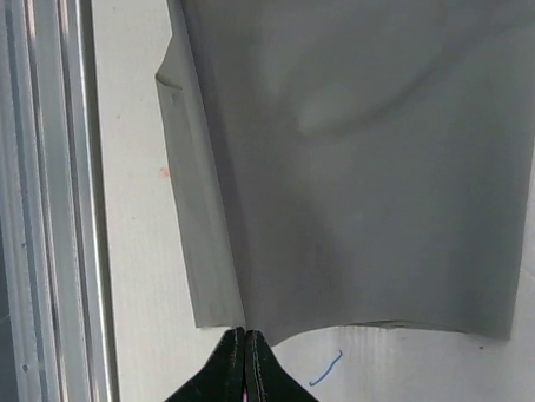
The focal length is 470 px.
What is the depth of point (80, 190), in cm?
27.8
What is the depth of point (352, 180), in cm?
20.4
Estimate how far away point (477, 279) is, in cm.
18.0
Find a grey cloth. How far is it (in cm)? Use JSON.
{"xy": [350, 110], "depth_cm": 20.1}
